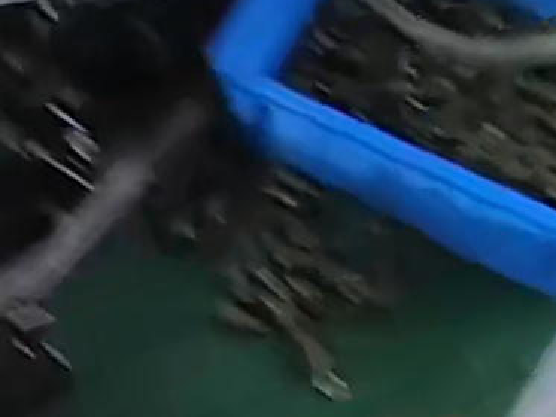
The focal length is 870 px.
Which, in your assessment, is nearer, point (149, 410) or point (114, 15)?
point (149, 410)

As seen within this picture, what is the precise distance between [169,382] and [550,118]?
26.9 cm

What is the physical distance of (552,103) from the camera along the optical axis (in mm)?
519

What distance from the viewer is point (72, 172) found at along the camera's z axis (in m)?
0.47

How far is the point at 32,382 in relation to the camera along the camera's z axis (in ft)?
1.36

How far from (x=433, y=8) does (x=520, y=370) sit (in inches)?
10.01

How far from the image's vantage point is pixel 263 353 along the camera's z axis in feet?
1.51

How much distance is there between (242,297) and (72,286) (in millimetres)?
94

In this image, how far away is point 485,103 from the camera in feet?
1.70

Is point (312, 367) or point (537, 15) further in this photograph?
point (537, 15)

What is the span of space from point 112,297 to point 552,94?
0.918 ft

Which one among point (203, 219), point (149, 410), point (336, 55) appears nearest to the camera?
point (149, 410)

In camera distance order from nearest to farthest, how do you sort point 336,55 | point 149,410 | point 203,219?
point 149,410 → point 203,219 → point 336,55

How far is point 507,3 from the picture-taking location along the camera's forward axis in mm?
575

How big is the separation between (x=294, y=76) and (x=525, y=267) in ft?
0.63

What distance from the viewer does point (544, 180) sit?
1.547ft

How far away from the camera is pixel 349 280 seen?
483mm

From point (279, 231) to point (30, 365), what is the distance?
16.1 centimetres

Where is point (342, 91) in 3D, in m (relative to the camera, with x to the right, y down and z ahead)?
(0.040, -0.073, 0.549)

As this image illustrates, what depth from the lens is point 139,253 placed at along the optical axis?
1.584 ft

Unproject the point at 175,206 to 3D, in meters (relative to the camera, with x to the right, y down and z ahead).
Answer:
(-0.059, -0.001, 0.501)

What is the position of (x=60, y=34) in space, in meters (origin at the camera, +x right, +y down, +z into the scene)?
(-0.124, -0.099, 0.497)

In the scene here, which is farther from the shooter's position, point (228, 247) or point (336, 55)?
point (336, 55)
